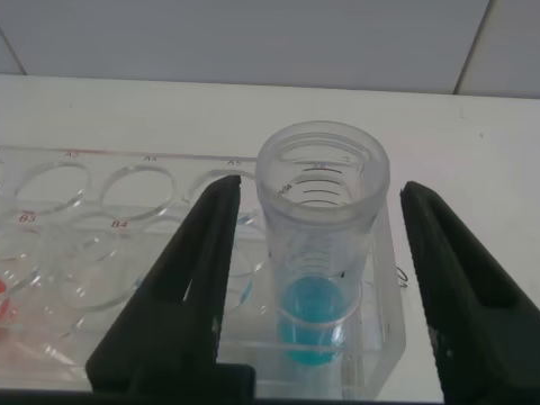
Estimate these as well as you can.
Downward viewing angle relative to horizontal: 48 degrees
